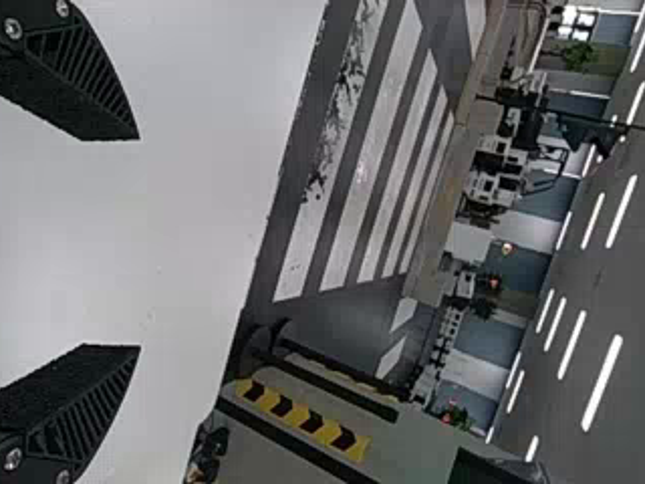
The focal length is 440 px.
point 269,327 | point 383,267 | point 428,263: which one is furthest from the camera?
point 428,263

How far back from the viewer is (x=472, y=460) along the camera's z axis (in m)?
1.486

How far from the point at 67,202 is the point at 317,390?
2406 millimetres

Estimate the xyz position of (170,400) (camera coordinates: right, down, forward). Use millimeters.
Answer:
(-214, 222, 599)

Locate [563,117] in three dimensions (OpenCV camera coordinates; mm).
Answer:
(3078, -1596, 5815)

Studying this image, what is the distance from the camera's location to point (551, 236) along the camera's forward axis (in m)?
13.514

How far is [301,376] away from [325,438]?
33.9 centimetres

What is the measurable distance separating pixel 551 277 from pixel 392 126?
35.072 feet

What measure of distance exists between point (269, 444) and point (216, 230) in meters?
2.184

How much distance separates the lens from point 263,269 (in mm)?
2398

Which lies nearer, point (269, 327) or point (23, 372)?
point (23, 372)

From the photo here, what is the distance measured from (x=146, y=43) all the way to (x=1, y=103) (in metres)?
0.145

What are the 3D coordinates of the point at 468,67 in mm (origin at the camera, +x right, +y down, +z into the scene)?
(1921, -2313, 5913)

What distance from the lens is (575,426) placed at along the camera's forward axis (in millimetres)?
6011

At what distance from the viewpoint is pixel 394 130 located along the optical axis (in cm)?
379.0

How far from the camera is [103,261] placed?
420mm

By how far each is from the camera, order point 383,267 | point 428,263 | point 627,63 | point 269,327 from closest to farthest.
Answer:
point 269,327 → point 383,267 → point 428,263 → point 627,63

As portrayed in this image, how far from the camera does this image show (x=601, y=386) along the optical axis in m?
5.528

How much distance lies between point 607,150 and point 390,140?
142.13 inches

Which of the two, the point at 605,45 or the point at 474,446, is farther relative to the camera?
the point at 605,45

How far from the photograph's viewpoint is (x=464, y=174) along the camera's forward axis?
762.2 cm

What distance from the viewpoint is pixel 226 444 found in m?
2.473
